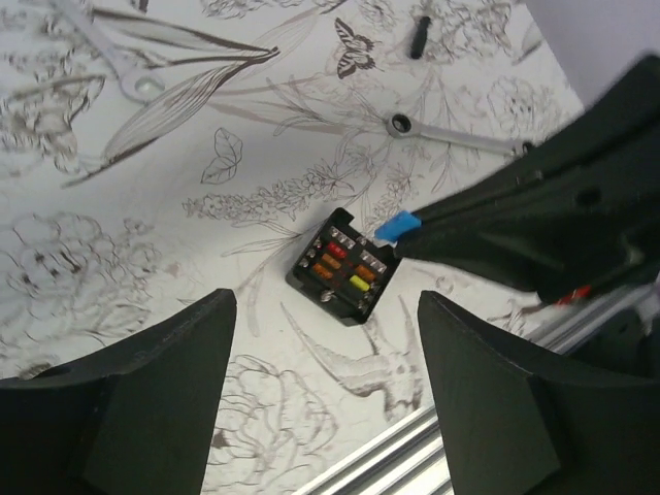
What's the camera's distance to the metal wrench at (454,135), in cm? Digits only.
52.0
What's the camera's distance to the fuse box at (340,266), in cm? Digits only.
39.3
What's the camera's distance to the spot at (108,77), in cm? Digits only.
39.2
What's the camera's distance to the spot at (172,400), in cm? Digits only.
9.1
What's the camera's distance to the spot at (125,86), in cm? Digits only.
39.5
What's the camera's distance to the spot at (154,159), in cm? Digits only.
38.8
